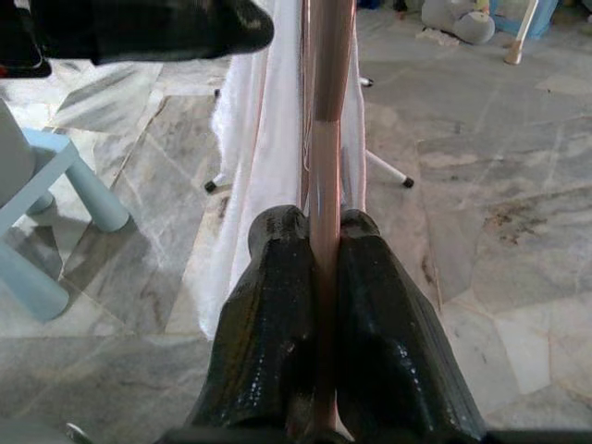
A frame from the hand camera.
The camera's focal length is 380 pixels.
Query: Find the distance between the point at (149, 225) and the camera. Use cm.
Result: 106.2cm.
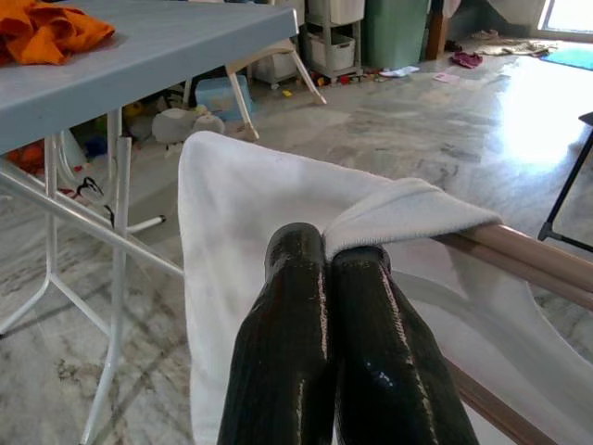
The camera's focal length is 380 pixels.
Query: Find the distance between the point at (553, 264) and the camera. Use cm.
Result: 8.5cm.
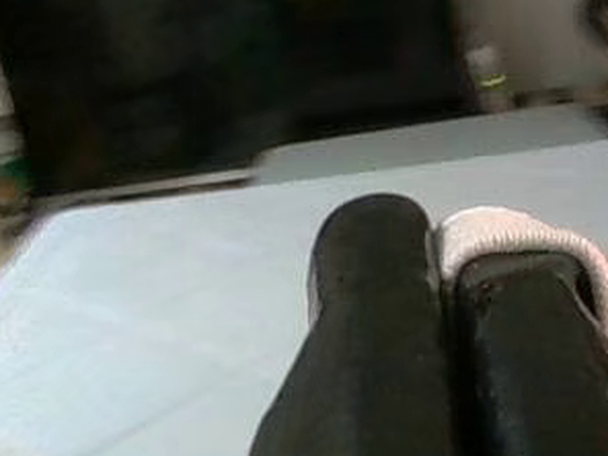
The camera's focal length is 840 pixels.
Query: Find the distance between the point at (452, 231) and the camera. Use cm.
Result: 8.9cm.
